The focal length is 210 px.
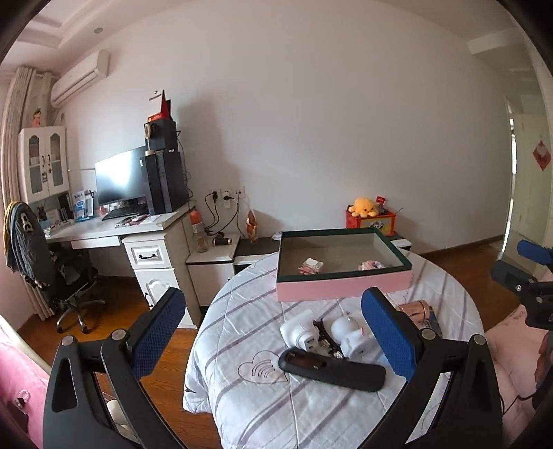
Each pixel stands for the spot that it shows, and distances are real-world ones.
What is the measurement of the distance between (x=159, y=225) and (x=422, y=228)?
203.8 cm

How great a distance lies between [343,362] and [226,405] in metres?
0.166

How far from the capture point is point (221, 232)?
1499mm

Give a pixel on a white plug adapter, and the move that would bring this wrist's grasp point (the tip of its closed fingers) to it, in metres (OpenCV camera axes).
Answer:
[298, 329], offset (0.038, 0.108, 0.141)

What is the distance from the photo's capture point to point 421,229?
1589 millimetres

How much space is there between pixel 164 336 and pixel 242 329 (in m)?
0.278

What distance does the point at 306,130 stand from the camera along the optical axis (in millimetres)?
1348

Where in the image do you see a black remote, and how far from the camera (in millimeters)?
(331, 371), 223 millimeters

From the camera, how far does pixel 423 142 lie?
135.3 cm

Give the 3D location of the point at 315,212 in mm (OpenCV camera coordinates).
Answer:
(314, -111, 1528)

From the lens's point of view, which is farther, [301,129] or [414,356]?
[301,129]

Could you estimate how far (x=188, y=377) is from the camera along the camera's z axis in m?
0.304

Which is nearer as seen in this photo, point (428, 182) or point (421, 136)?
point (421, 136)

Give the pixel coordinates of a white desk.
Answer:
(111, 228)

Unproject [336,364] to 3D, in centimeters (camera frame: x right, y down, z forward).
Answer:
(8.6, 18.3, 23.4)

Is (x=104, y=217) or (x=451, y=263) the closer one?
(x=104, y=217)

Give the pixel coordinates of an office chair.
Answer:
(45, 269)

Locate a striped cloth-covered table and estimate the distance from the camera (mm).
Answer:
(262, 407), 191 mm

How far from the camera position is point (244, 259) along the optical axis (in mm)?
1258

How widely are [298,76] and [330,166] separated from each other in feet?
2.329

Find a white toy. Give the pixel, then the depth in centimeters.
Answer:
[349, 333], 25.6 centimeters

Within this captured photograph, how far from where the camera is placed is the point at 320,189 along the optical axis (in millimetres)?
1477

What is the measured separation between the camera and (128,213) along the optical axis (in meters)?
1.270
